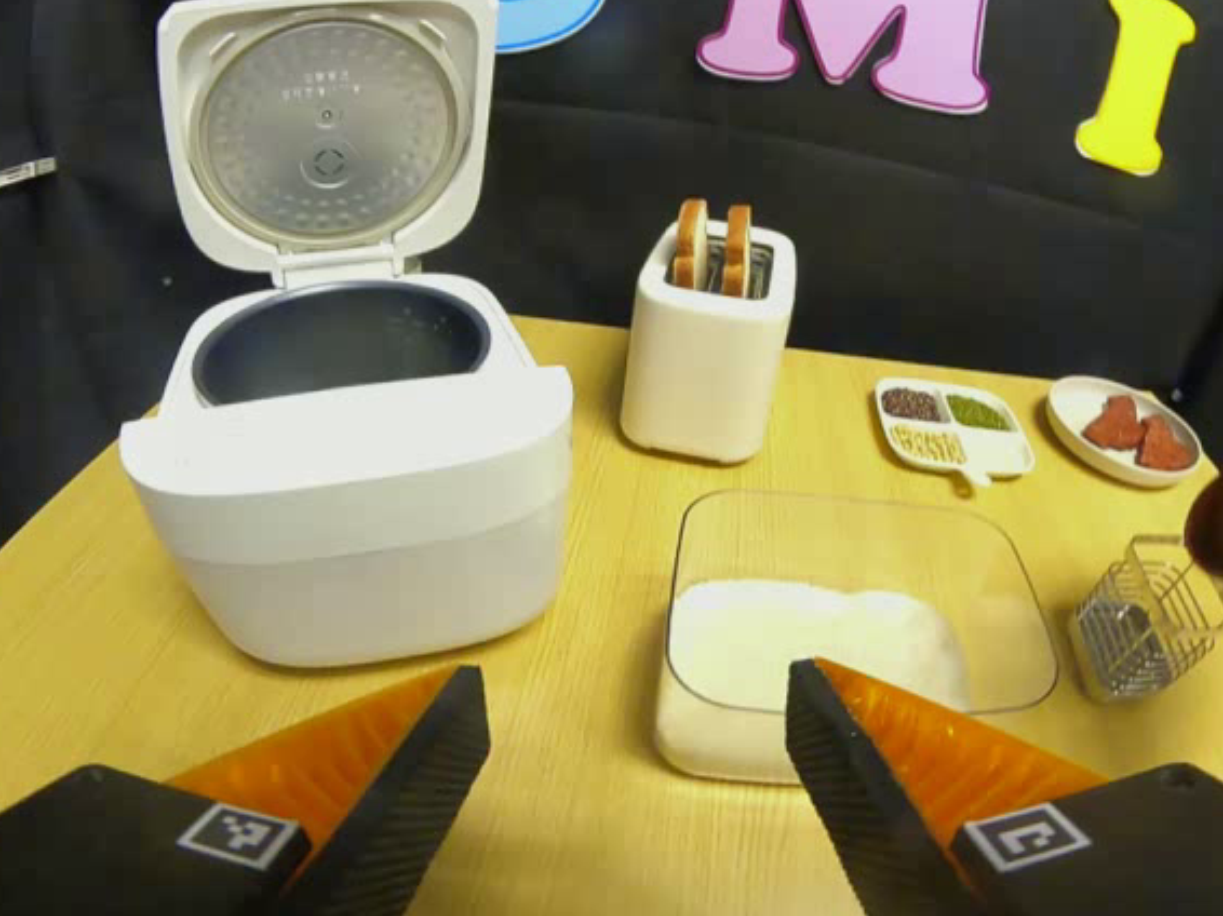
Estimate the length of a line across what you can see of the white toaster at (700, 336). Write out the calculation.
True size ≈ 11.8 cm
Opposite edges: (632, 323), (780, 352)
Apparent size = √((780 − 632)² + (352 − 323)²) = 151 px
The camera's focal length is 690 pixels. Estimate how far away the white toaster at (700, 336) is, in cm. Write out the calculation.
Distance = focal length × true size / apparent size = 690 × 11.8 / 151 = 53.9 cm
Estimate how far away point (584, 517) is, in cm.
51.3
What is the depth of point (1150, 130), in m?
0.658
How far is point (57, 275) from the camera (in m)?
0.714
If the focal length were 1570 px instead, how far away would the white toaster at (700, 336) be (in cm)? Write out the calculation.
Distance = focal length × true size / apparent size = 1570 × 11.8 / 151 = 122.7 cm
